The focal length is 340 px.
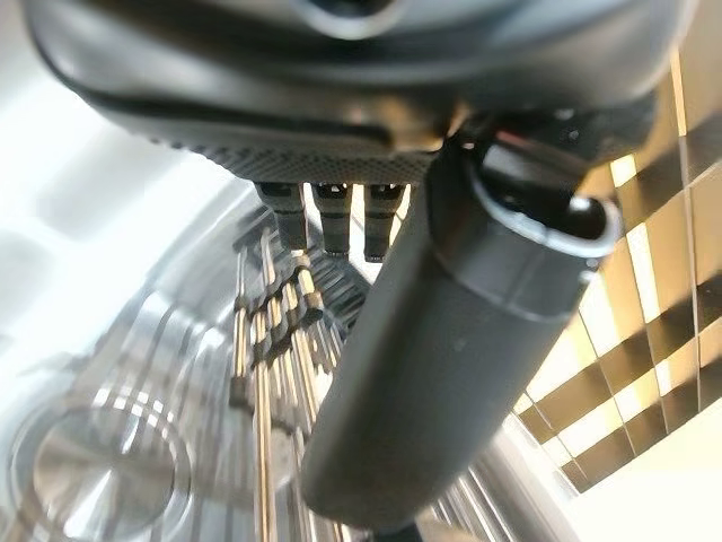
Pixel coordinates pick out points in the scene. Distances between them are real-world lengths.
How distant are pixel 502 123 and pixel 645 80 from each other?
19 mm

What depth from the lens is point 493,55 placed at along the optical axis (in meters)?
0.042

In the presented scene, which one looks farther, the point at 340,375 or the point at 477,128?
the point at 340,375

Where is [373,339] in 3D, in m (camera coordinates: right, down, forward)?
(0.000, 0.010, 0.065)

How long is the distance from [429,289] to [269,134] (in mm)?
38

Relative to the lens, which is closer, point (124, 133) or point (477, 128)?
point (477, 128)

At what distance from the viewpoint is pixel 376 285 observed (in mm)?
70

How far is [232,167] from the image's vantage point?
0.076 m

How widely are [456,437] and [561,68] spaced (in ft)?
0.202

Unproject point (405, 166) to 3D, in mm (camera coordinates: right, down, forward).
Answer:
(7, -26, 74)

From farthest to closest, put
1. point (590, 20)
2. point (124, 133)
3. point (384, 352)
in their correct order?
point (124, 133)
point (384, 352)
point (590, 20)

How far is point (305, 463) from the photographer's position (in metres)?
0.090

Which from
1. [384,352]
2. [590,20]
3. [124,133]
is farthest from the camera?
[124,133]

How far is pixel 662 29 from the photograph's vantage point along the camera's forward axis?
42mm

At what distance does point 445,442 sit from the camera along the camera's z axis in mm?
67

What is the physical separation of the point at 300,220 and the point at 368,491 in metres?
0.092

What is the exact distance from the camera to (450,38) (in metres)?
0.041

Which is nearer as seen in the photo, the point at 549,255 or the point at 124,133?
the point at 549,255

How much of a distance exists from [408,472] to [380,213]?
0.361 feet

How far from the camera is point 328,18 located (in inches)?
1.63

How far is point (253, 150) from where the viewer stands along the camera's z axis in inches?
2.63

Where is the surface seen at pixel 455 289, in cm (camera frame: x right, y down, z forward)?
(1.3, 0.0, 5.4)
